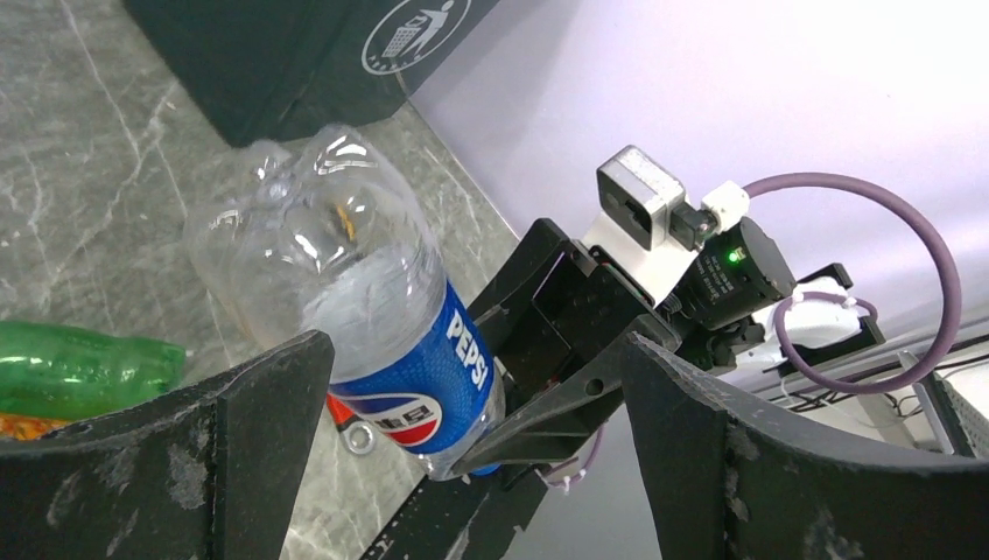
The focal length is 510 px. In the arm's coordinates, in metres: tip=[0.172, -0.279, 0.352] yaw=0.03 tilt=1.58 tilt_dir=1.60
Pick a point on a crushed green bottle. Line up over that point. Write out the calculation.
Crushed green bottle: pixel (77, 372)
Spot straight below the gripper: (395, 394)
Gap right in the image: about -0.099 m
Gap up in the image: about 0.073 m
Image right, in the arm's axes = (cos(yaw), sin(yaw)) = (cos(0.03), sin(0.03)) = (1.000, 0.030)
Image up, in the arm's axes = (-sin(yaw), cos(yaw)) = (-0.030, 1.000)
Move = gap right * image right + gap up * image up = -0.099 * (1.000, 0.030) + 0.073 * (-0.030, 1.000) = (-0.101, 0.070) m
Goal = tip + move = (0.172, -0.279) + (-0.101, 0.070) = (0.071, -0.209) m
Distance to move = sqrt((-0.101)^2 + 0.070^2) = 0.123 m
Already lined up (within 0.02 m)? 0.123 >= 0.02, so no
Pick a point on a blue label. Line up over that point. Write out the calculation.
Blue label: pixel (420, 399)
Spot straight below the gripper: (395, 394)
Gap right in the image: about 0.014 m
Gap up in the image: about 0.005 m
Image right, in the arm's axes = (cos(yaw), sin(yaw)) = (cos(0.03), sin(0.03)) = (1.000, 0.030)
Image up, in the arm's axes = (-sin(yaw), cos(yaw)) = (-0.030, 1.000)
Move = gap right * image right + gap up * image up = 0.014 * (1.000, 0.030) + 0.005 * (-0.030, 1.000) = (0.014, 0.005) m
Goal = tip + move = (0.172, -0.279) + (0.014, 0.005) = (0.186, -0.274) m
Distance to move = sqrt(0.014^2 + 0.005^2) = 0.015 m
Already lined up (within 0.02 m)? 0.015 < 0.02, so yes
